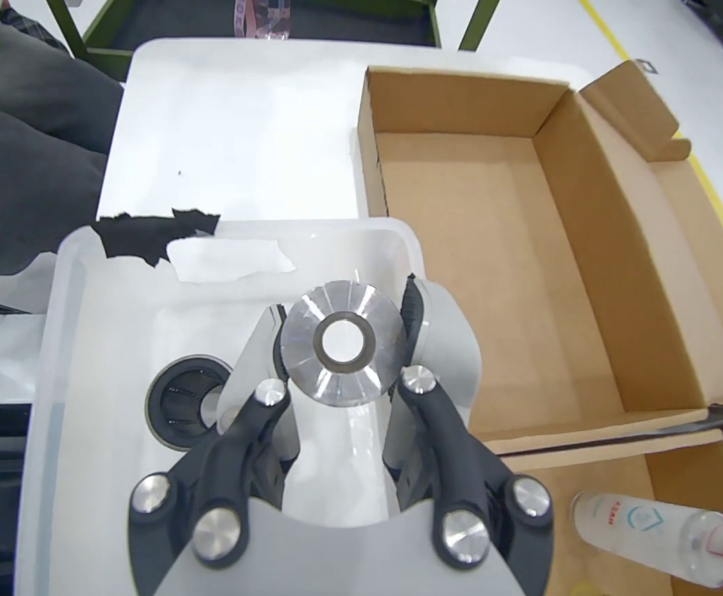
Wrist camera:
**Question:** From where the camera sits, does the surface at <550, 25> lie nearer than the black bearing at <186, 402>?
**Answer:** No

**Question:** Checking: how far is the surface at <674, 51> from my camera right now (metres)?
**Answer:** I'd say 1.892 metres.

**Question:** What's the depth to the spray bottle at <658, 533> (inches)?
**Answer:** Around 6.7 inches.

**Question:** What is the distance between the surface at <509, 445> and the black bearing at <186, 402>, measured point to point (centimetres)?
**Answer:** Around 18.5 centimetres.

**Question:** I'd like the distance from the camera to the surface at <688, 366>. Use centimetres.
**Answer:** Approximately 22.8 centimetres.

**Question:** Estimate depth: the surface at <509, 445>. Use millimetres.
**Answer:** Looks like 190 millimetres.

